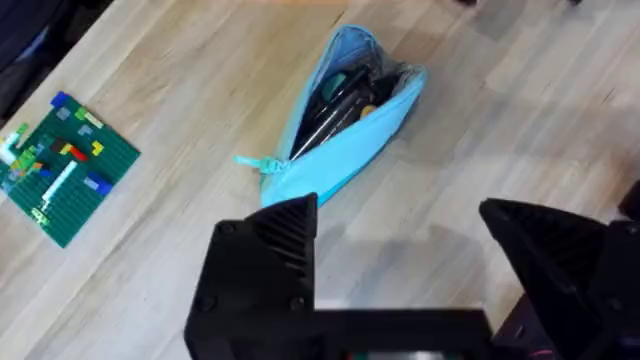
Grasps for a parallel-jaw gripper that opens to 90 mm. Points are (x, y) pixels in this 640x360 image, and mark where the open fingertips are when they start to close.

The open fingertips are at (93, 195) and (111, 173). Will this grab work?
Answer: Yes

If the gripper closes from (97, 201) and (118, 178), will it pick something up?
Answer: Yes

